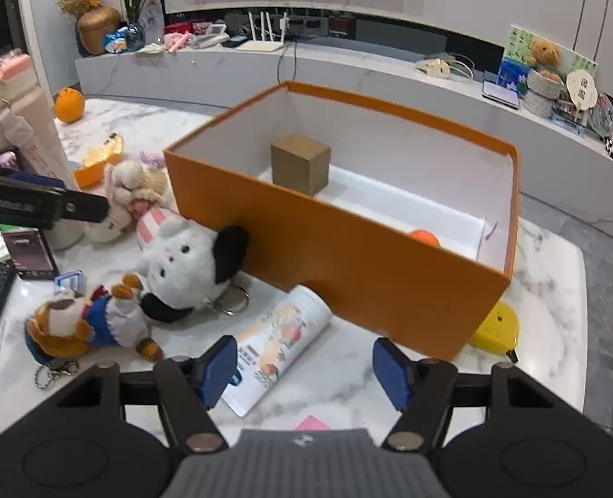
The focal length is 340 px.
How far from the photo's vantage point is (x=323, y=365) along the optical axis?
0.258 m

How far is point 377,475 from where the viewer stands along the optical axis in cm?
4.5

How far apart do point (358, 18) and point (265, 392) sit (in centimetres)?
164.4

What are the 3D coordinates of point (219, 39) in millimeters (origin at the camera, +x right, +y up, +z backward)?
(-443, 1071, -1448)

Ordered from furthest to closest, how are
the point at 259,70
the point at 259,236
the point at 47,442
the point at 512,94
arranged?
the point at 259,70, the point at 512,94, the point at 259,236, the point at 47,442

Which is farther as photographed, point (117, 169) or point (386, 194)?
point (386, 194)

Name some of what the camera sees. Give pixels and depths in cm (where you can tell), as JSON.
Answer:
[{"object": "orange ball", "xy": [426, 237]}, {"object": "yellow tape measure", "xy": [497, 325], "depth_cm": 26.8}, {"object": "small fox plush", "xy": [83, 322], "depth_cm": 21.7}, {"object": "brown cardboard cube", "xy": [300, 163], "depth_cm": 38.4}, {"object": "printed tube", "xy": [282, 336], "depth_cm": 25.6}]

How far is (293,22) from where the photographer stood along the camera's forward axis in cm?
139.8

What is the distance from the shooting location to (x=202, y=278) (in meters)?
0.256

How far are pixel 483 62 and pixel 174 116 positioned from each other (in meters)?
1.344

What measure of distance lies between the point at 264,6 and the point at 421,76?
877 millimetres

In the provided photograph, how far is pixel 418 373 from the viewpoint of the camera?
0.293ft

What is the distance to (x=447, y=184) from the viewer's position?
394mm

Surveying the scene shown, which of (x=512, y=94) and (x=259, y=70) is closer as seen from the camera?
(x=512, y=94)

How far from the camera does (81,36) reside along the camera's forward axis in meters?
1.639

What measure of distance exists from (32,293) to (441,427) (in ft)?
1.276

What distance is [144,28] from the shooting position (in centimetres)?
162.4

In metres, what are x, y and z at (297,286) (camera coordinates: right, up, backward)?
(-0.007, -0.031, -0.284)
